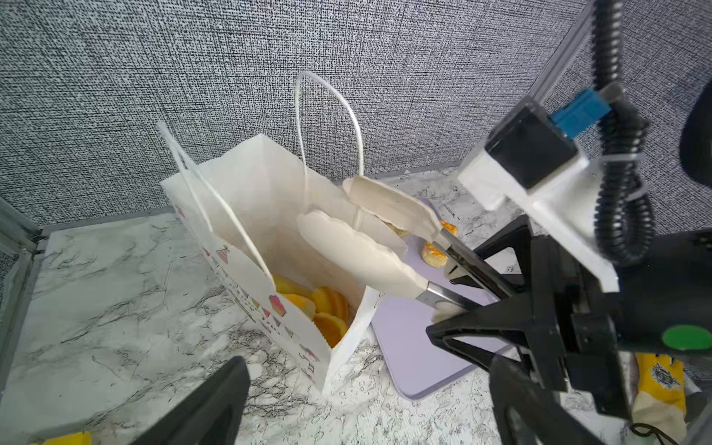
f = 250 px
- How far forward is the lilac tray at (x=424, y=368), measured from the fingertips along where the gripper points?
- 22.0 cm
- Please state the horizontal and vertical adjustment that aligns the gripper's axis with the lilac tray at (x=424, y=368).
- Right 10.3 cm, down 30.9 cm
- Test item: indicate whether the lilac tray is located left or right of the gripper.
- Right
